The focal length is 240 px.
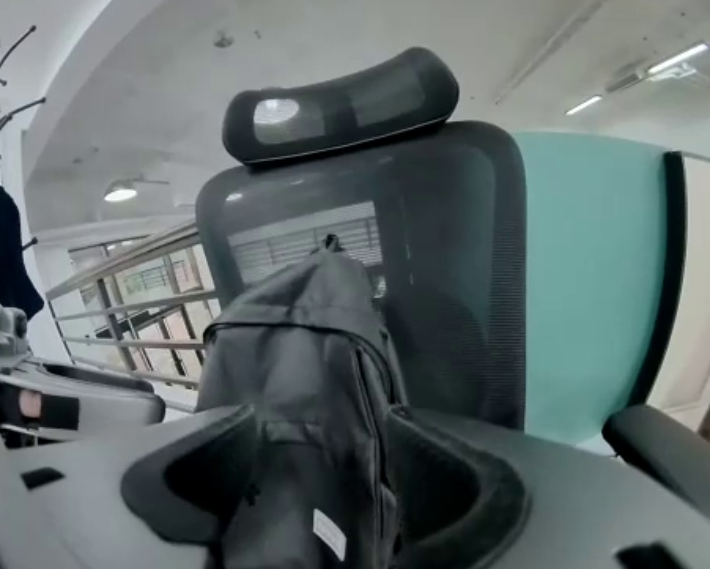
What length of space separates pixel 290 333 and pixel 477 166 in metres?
0.341

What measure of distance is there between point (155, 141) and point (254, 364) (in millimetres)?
4667

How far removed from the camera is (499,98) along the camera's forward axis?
3.804 meters

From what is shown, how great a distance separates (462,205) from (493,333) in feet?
0.603

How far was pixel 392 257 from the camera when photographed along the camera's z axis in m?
0.339

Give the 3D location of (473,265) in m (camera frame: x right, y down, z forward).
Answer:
(0.167, -0.027, 0.326)

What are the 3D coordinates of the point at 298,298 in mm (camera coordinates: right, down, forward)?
(-53, 13, 220)

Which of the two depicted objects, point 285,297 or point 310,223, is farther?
point 310,223

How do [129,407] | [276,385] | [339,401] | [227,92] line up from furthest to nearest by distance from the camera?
[227,92], [276,385], [339,401], [129,407]

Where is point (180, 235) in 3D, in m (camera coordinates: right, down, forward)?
(-0.517, -0.153, 0.590)

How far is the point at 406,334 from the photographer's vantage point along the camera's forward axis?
341 millimetres

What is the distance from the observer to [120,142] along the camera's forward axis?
2.266 m

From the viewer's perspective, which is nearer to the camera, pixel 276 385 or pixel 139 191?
pixel 276 385

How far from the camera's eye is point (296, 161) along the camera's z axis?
0.347 m

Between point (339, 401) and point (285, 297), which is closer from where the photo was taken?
point (339, 401)

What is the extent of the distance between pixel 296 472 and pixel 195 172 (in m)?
5.150

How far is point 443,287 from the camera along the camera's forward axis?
333mm

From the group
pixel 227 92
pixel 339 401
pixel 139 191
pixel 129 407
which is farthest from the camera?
pixel 139 191

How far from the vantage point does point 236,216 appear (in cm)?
34.2

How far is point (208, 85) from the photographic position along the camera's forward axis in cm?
223.8

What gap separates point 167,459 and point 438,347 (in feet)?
1.131

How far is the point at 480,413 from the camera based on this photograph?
319mm

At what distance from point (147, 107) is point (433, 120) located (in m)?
3.903
